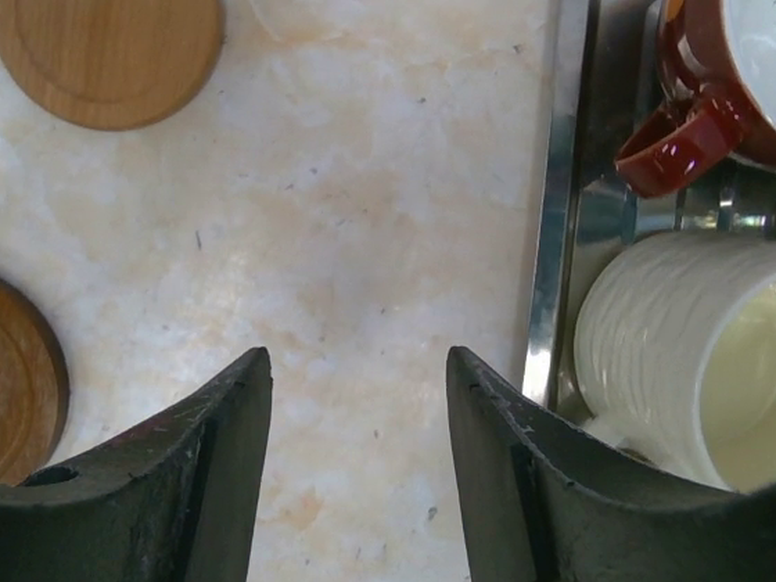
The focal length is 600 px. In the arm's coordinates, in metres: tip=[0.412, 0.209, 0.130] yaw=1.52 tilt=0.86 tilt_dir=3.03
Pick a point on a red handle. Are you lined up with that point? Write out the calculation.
Red handle: at (669, 153)
Spot straight below the gripper: (345, 320)
Offset right in the image ≈ 0.101 m
Offset up in the image ≈ 0.059 m
Image right, in the arm's axes = (cos(yaw), sin(yaw)) = (cos(1.52), sin(1.52)) = (0.051, 0.999)
Image up, in the arm's axes = (-sin(yaw), cos(yaw)) = (-0.999, 0.051)
Move = offset right × image right + offset up × image up = 0.101 × (0.051, 0.999) + 0.059 × (-0.999, 0.051) = (-0.054, 0.104) m
Target = tip + move = (0.412, 0.209) + (-0.054, 0.104) = (0.358, 0.313) m
Distance to move = √((-0.054)² + 0.104²) = 0.117 m
Lined up (within 0.02 m)? 0.117 ≥ 0.02, so no
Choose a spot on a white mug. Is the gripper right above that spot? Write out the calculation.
White mug: at (768, 351)
Spot straight below the gripper: (345, 320)
Offset right in the image ≈ 0.186 m
Offset up in the image ≈ -0.013 m
Image right, in the arm's axes = (cos(yaw), sin(yaw)) = (cos(1.52), sin(1.52)) = (0.051, 0.999)
Image up, in the arm's axes = (-sin(yaw), cos(yaw)) = (-0.999, 0.051)
Move = offset right × image right + offset up × image up = 0.186 × (0.051, 0.999) + (-0.013) × (-0.999, 0.051) = (0.022, 0.185) m
Target = tip + move = (0.412, 0.209) + (0.022, 0.185) = (0.434, 0.394) m
Distance to move = √(0.022² + 0.185²) = 0.186 m
Lined up (within 0.02 m)? 0.186 ≥ 0.02, so no
